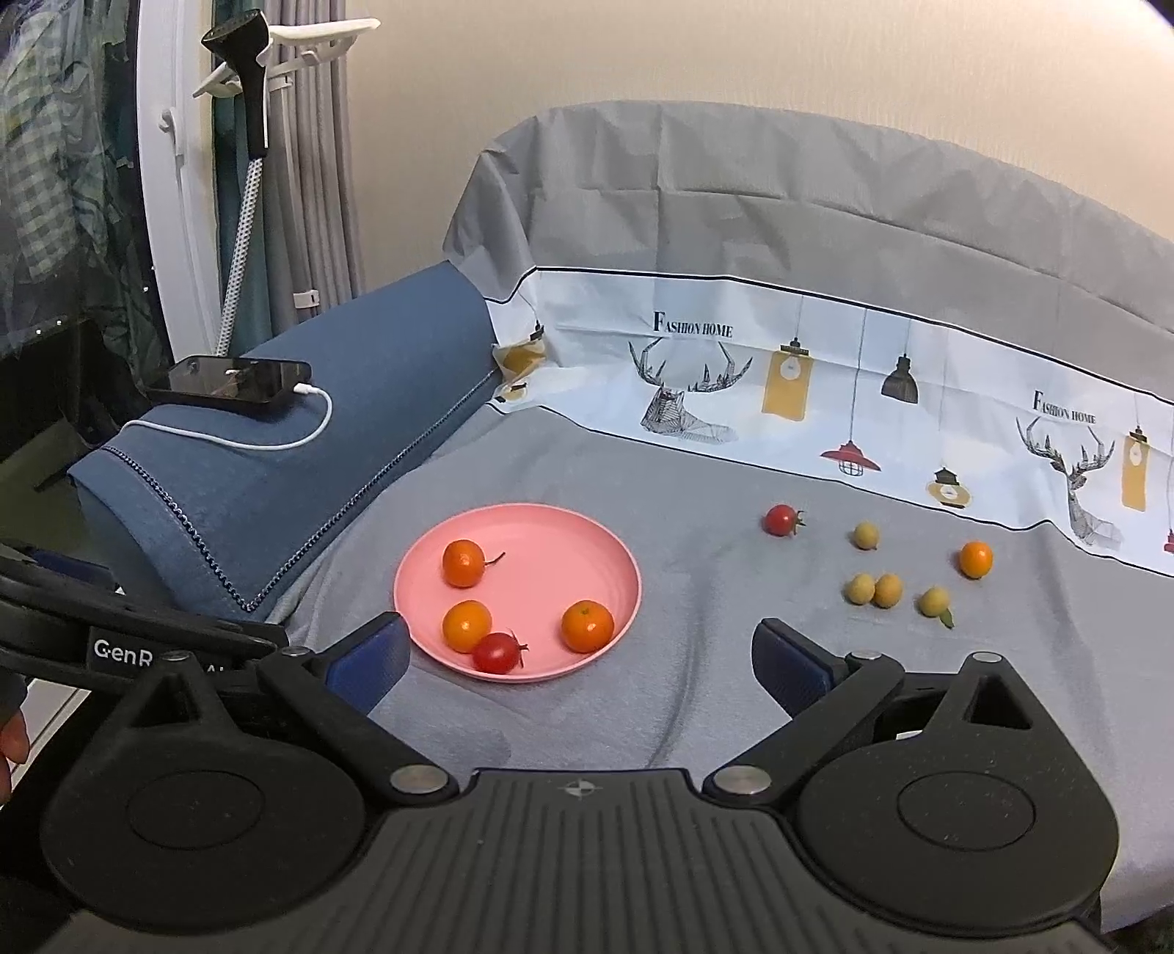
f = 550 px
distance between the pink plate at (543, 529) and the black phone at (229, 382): 0.322 metres
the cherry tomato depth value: 0.374 metres
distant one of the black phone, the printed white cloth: The printed white cloth
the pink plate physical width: 0.201 metres
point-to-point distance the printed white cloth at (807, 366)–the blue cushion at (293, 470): 0.654 metres
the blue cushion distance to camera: 0.414 metres
